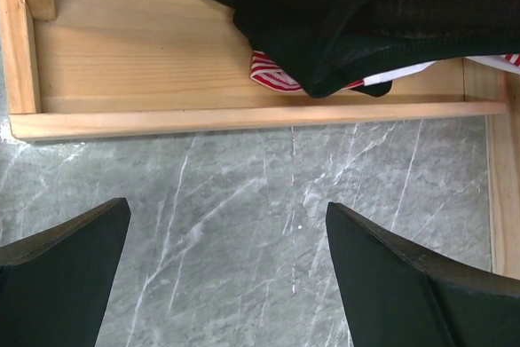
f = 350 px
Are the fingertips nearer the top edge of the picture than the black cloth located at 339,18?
no

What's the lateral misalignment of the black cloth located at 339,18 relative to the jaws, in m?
0.068 right

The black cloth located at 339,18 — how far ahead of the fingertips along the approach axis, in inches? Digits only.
5.4

